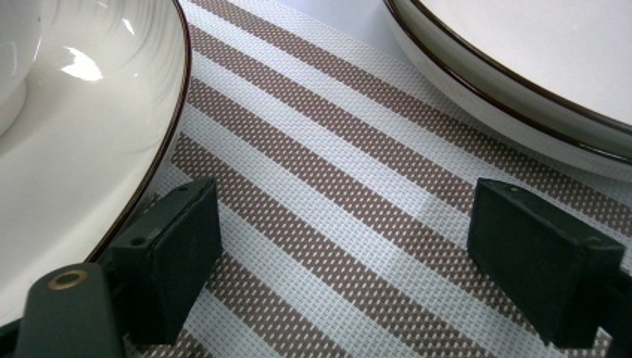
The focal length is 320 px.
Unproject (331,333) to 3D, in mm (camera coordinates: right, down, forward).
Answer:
(4, 43, 89)

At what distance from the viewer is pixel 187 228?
7.1 cm

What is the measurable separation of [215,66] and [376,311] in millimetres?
114

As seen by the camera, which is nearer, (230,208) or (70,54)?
(230,208)

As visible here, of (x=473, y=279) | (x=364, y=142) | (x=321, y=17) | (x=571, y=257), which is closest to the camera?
(x=571, y=257)

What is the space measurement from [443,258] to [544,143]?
0.140 ft

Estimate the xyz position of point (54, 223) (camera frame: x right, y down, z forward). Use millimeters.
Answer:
(-79, 13, 97)

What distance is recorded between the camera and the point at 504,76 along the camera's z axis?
0.081 meters

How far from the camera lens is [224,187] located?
110 millimetres

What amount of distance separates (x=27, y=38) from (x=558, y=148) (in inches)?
5.88

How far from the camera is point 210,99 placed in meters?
0.129

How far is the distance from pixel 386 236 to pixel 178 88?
7.8 centimetres

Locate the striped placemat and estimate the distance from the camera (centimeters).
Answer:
(336, 149), 11.7 centimeters

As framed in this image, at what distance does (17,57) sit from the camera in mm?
88

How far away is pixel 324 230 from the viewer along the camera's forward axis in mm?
103

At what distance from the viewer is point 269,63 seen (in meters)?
0.138

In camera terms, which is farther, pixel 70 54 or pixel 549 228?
pixel 70 54

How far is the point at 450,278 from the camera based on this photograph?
0.315 ft
